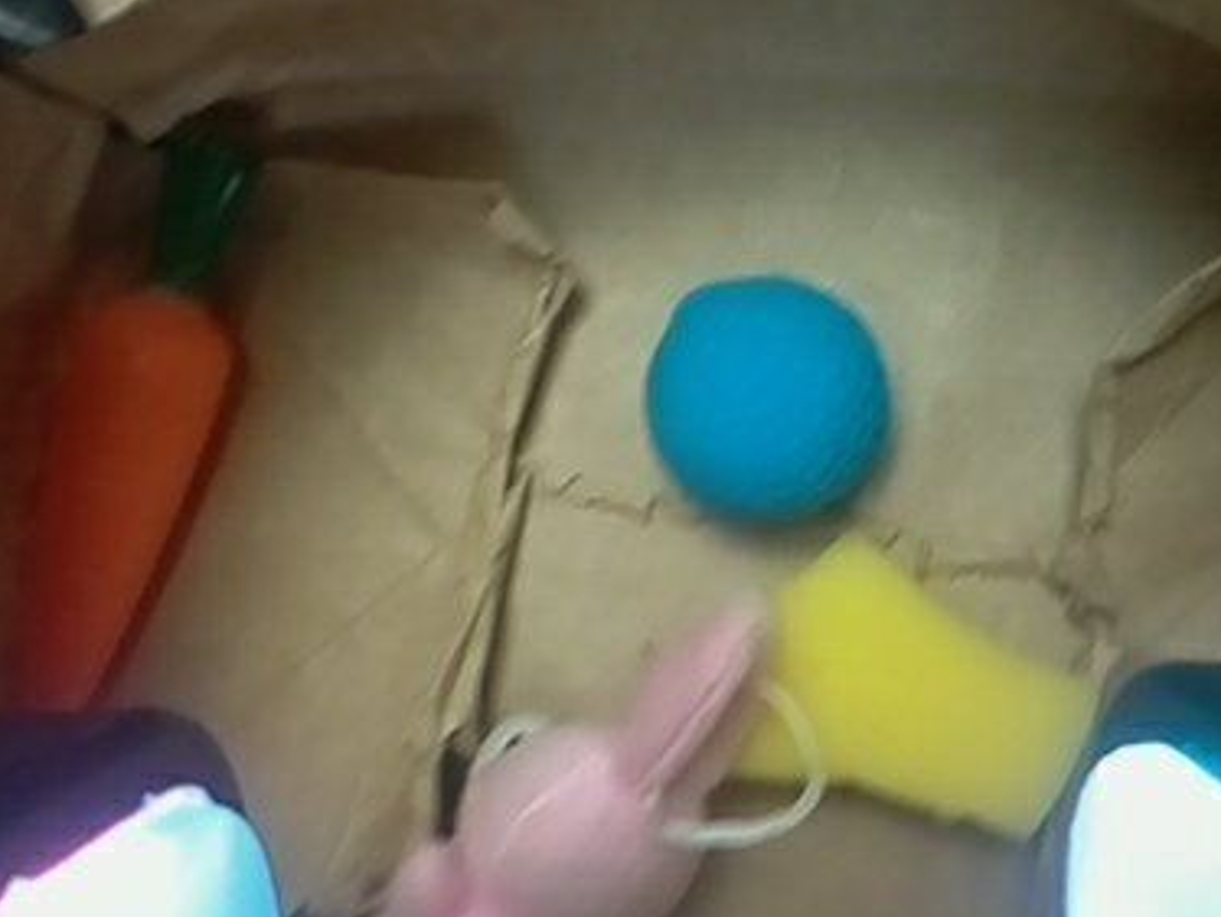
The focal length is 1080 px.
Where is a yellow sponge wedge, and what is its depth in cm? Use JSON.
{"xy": [935, 722], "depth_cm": 16.6}
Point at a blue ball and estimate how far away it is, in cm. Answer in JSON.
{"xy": [768, 380], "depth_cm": 17.3}
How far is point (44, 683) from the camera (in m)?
0.213
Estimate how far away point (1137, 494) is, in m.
0.186
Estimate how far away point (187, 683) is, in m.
0.217
